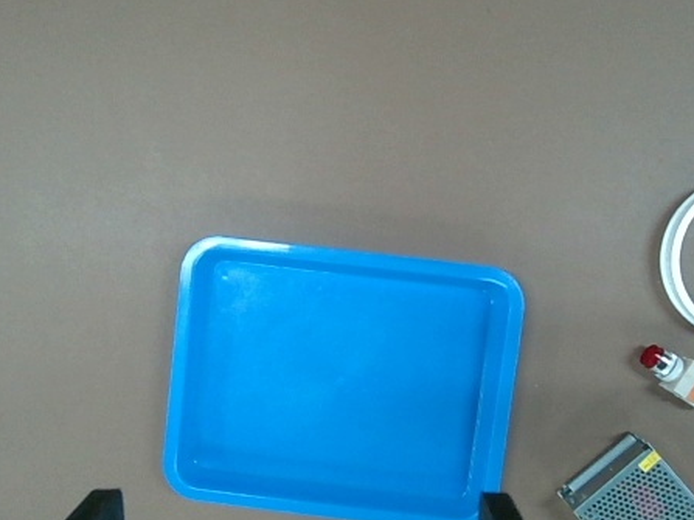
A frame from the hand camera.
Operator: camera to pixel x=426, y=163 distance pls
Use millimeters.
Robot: about 609 millimeters
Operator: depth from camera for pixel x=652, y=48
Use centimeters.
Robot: about 61.0 centimeters
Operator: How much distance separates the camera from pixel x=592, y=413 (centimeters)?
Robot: about 60.8 centimeters
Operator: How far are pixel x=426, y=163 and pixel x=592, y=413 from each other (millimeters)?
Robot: about 306 millimeters
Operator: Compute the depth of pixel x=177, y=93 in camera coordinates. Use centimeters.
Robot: about 60.9 centimeters
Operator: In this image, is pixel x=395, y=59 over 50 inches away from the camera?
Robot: no
